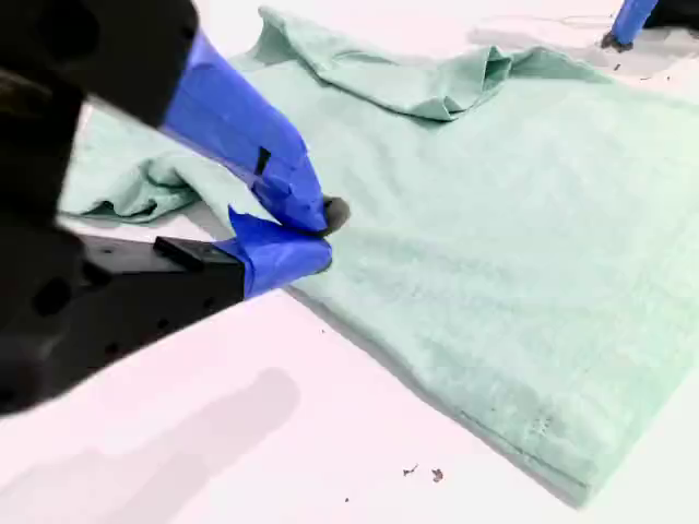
Depth to the spot at x=501, y=272, please. Use centimetres. Answer in JSON. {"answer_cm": 20}
Estimate how far from the lens the spot at x=530, y=341 is. Use centimetres. Answer in JSON. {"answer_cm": 17}
Quick one: depth of the spot at x=496, y=282 in centimetres? Answer in JSON. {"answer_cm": 19}
How much further away from here is the spot at x=443, y=117 than the spot at x=543, y=309 in centimetres? Answer in JSON. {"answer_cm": 10}
Tell me the distance from the viewpoint to the spot at x=540, y=302. Use centimetres. Answer in JSON. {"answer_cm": 19}
distance camera the spot at x=98, y=212
Use centimetres. Answer in JSON. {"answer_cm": 22}
